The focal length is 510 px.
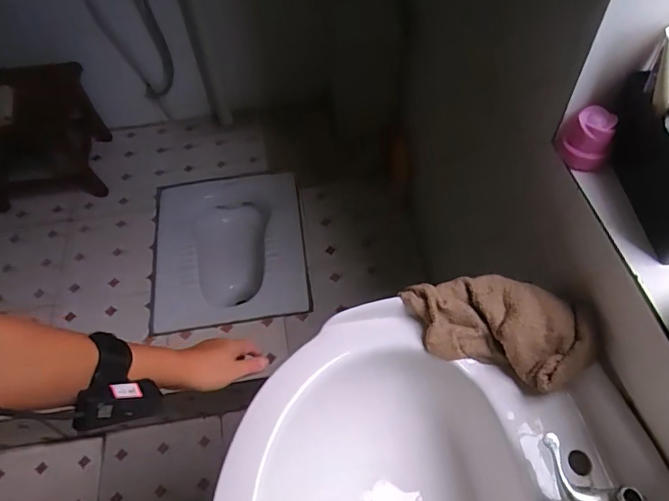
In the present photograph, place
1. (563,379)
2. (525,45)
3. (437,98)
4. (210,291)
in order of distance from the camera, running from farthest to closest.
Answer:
(210,291) > (437,98) > (525,45) > (563,379)

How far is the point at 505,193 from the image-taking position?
1.381 metres

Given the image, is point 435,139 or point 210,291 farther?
point 210,291

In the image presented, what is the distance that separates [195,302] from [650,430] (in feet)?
3.648

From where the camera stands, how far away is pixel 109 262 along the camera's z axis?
4.694 ft

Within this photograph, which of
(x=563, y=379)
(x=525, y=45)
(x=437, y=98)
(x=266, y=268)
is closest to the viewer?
(x=563, y=379)

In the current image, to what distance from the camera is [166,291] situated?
54.25 inches

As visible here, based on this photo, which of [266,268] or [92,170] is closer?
[266,268]

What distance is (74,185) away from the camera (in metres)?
1.562

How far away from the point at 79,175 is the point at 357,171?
862mm

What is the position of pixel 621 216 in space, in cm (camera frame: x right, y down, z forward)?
(34.0, -4.0, 59.5)

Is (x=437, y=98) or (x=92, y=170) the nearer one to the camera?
(x=437, y=98)

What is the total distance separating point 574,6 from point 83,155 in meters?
1.423

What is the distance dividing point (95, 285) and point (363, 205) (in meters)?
0.791

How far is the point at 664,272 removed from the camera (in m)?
0.502

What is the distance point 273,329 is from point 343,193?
0.506 m

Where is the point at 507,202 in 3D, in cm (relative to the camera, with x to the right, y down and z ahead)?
(48.0, -13.4, 139.5)

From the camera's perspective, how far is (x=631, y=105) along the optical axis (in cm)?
55.3

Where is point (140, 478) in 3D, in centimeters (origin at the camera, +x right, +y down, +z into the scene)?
(-48.2, 56.9, 128.4)

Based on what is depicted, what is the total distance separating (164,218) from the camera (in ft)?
5.063

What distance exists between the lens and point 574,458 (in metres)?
0.546

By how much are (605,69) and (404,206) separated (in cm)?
96.8

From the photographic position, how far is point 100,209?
5.057 ft
